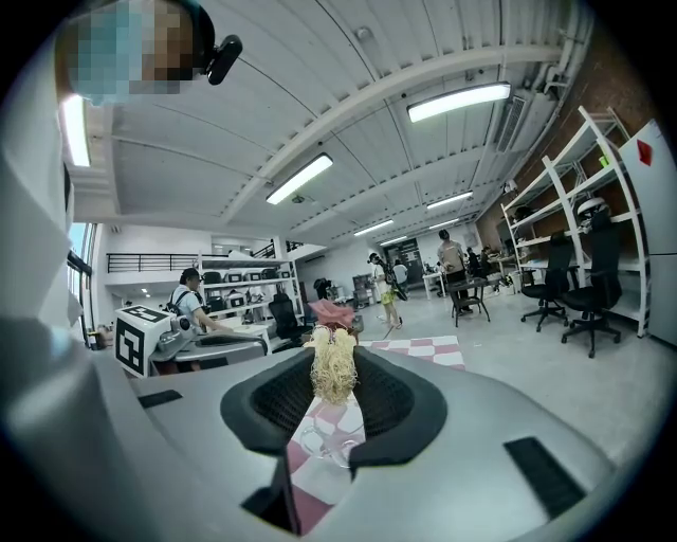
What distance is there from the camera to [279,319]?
8.950 ft

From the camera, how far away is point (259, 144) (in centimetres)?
159.4

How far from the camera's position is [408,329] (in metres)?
2.73

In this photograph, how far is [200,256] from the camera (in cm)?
200.1

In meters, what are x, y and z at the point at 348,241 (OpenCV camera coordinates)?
(0.376, -0.858, 5.059)

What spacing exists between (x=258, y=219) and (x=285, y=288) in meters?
1.78

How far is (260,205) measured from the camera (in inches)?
116.13

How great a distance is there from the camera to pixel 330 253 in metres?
5.24

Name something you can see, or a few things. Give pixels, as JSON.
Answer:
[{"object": "cup", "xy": [329, 444]}, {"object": "brush", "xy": [333, 365]}]

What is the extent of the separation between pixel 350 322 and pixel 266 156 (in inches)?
119.96

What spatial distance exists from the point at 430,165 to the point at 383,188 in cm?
104.1

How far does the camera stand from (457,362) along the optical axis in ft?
1.17

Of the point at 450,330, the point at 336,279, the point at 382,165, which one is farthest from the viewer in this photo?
the point at 336,279

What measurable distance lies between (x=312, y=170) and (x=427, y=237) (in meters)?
4.97

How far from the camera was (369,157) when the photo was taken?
224.1cm

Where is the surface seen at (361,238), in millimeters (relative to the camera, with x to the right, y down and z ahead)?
(773, -946, 4956)

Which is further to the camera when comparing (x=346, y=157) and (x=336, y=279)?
(x=336, y=279)

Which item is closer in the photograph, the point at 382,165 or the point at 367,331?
the point at 382,165
